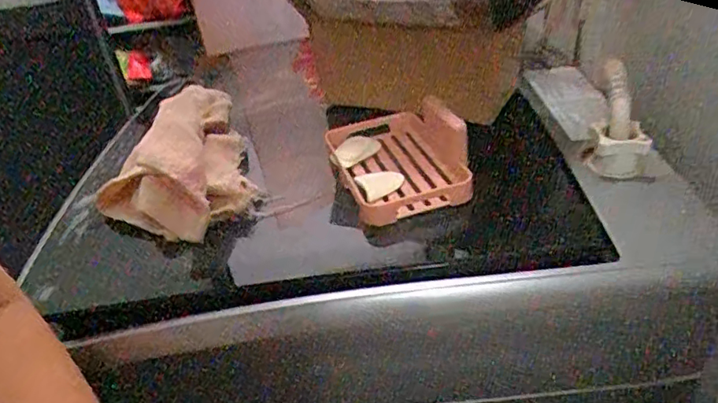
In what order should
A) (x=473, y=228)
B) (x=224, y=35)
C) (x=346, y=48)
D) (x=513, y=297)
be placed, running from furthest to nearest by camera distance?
(x=224, y=35), (x=346, y=48), (x=473, y=228), (x=513, y=297)

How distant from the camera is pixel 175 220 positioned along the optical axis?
400 millimetres

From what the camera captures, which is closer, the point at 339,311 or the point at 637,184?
the point at 339,311

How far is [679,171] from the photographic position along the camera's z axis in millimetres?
405

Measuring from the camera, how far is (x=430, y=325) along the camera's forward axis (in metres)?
0.347

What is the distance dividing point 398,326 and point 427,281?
3.6cm

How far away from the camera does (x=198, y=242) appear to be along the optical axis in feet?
1.286

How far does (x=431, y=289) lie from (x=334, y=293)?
62mm

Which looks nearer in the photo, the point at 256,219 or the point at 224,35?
the point at 256,219

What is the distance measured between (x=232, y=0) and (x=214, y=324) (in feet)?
1.524

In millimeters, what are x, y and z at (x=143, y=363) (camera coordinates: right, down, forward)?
(-143, 107, 362)

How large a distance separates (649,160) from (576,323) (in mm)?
159

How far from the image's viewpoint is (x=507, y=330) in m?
0.347

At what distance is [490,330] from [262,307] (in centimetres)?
14.6

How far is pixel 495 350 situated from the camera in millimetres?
352

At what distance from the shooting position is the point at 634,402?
1.180ft

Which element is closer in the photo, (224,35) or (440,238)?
(440,238)

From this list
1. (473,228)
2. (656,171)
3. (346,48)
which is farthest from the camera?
(346,48)

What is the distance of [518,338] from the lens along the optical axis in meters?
0.348

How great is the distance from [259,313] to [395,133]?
0.211 m

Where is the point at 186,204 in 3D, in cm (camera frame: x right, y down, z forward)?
(-12.5, 0.2, 39.5)

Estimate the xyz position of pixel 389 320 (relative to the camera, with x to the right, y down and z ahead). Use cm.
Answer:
(2.0, 7.7, 35.1)

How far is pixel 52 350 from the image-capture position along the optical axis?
0.313 metres
